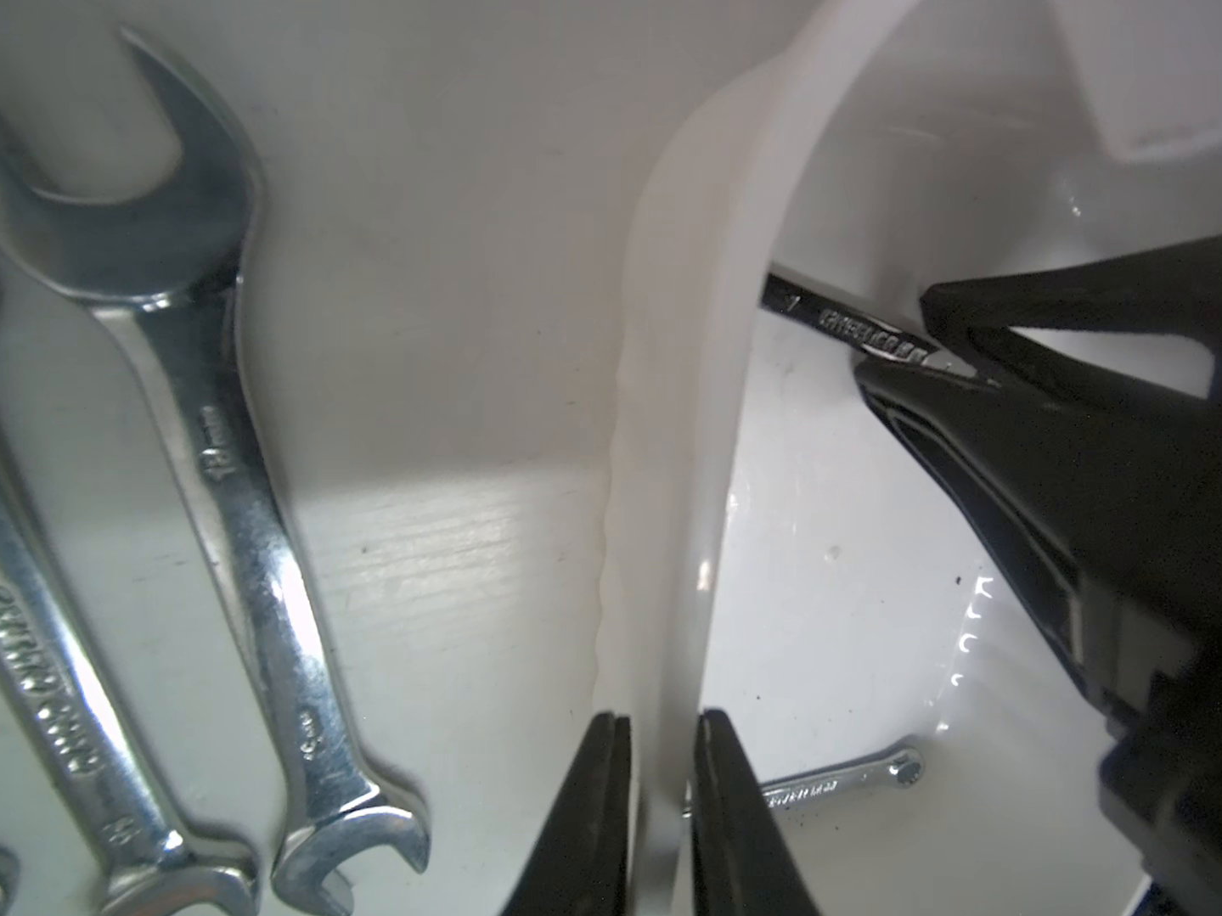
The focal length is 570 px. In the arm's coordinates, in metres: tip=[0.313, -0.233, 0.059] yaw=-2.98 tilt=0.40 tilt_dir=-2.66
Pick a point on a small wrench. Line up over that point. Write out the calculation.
Small wrench: pixel (892, 766)
Going straight down, the gripper lands at: (593, 568)
Offset right in the picture ≈ 0.102 m
Offset up in the picture ≈ -0.101 m
Picture right, in the arm's axes = (cos(yaw), sin(yaw)) = (cos(-2.98), sin(-2.98)) = (-0.987, -0.161)
Picture up, in the arm's axes = (-sin(yaw), cos(yaw)) = (0.161, -0.987)
Move = offset right × picture right + offset up × picture up = 0.102 × (-0.987, -0.161) + (-0.101) × (0.161, -0.987) = (-0.117, 0.083) m
Goal = tip + move = (0.313, -0.233) + (-0.117, 0.083) = (0.196, -0.150) m
Distance to move = √((-0.117)² + 0.083²) = 0.143 m
Lined up before the move (within 0.02 m)? 0.143 ≥ 0.02, so no
